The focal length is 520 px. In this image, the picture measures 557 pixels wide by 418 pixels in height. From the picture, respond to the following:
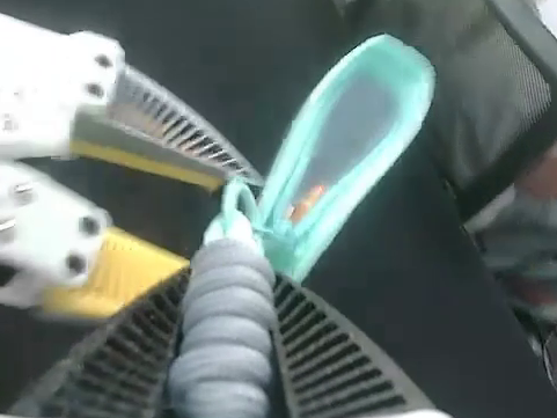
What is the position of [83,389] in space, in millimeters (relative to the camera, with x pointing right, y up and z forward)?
(-31, -29, 85)

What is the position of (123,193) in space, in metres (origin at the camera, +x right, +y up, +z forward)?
(-0.113, 0.011, 0.382)

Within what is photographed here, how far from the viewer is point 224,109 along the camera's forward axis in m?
0.456

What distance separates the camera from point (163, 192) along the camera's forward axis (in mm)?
396

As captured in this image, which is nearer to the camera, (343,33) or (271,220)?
(271,220)

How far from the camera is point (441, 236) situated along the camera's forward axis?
500mm

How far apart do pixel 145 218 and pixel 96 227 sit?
0.248 meters

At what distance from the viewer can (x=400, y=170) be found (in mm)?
515

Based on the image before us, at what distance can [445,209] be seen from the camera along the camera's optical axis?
0.518 meters

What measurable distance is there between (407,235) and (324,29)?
24.2 cm

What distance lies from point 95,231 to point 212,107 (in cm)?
32.8

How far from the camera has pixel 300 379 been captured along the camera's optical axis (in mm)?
94

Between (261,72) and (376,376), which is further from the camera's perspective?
(261,72)

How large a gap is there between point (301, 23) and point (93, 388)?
51.7 cm

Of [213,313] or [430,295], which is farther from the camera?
[430,295]

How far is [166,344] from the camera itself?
0.325ft

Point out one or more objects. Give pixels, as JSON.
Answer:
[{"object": "black mesh chair", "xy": [482, 68]}]

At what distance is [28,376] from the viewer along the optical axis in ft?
1.024
